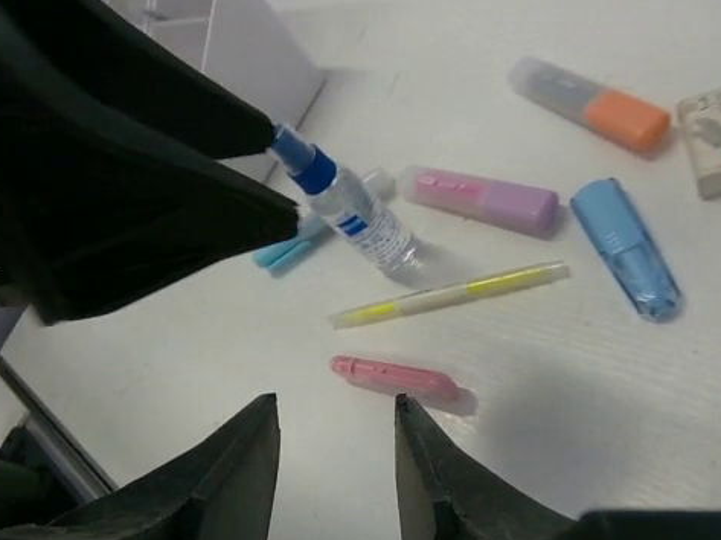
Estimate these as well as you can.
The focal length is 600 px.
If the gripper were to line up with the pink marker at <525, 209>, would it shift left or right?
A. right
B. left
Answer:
A.
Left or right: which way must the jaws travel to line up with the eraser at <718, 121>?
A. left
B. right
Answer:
B.
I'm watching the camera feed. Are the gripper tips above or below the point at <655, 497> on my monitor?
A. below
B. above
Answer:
B.
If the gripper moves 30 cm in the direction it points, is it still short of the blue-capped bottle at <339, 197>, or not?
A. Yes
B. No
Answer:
B.
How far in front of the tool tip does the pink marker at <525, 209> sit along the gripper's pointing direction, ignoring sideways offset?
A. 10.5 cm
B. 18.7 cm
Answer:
B.
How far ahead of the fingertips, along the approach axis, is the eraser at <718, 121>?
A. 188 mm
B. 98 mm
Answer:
A.
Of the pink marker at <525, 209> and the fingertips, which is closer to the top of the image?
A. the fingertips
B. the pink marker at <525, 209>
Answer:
B.
